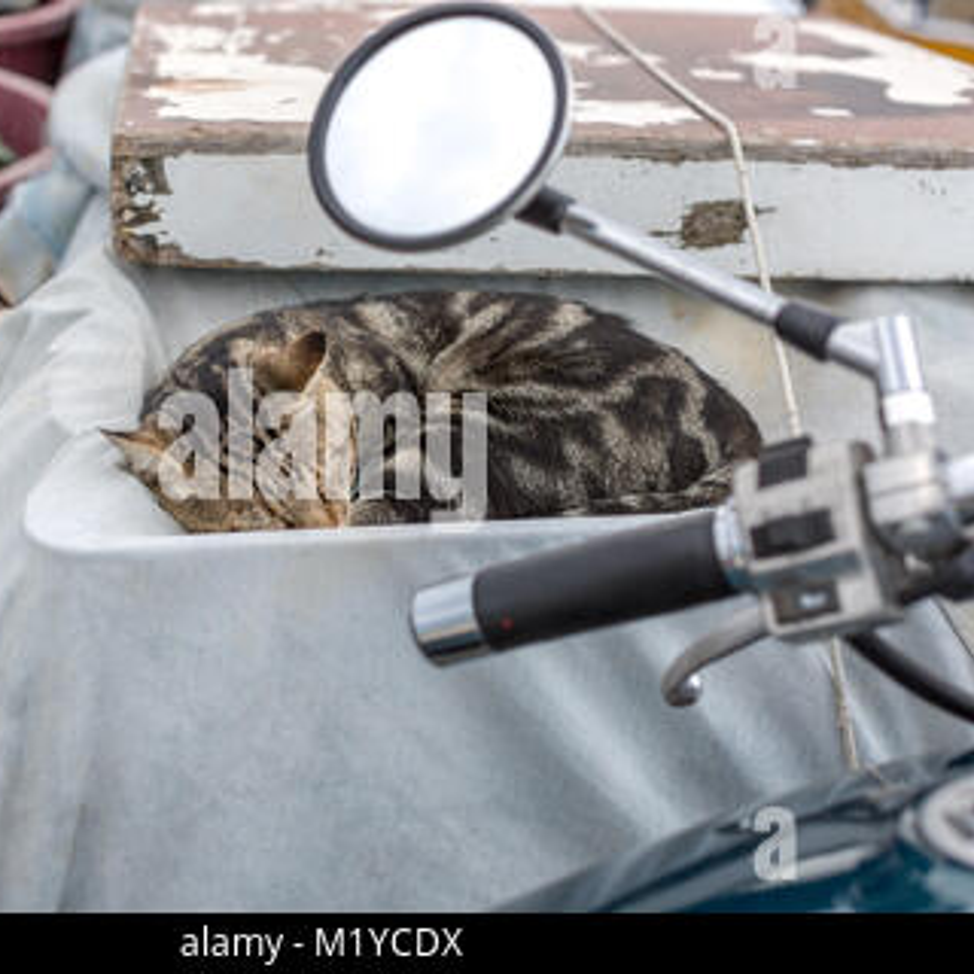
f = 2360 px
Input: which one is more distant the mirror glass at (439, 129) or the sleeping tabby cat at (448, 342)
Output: The sleeping tabby cat is farther.
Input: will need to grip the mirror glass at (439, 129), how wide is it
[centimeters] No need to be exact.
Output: Around 11 cm across.
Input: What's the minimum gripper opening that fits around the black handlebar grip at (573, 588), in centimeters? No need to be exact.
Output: 3 cm, roughly.
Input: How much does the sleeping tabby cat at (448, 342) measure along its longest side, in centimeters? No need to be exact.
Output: It's 38 cm long.
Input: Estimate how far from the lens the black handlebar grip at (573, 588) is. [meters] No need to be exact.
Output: 0.88 m, roughly.
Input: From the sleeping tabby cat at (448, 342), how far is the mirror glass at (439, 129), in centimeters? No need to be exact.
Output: It's about 49 cm.
